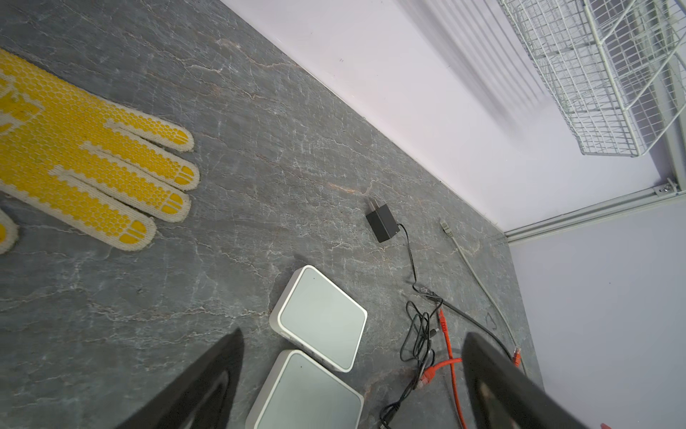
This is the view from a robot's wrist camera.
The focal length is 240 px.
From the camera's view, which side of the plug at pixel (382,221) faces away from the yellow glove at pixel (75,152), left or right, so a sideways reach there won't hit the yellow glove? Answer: right
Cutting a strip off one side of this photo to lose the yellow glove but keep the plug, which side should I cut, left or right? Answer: left
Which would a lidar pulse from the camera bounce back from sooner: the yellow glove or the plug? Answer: the yellow glove
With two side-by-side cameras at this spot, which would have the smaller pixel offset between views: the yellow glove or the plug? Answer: the plug
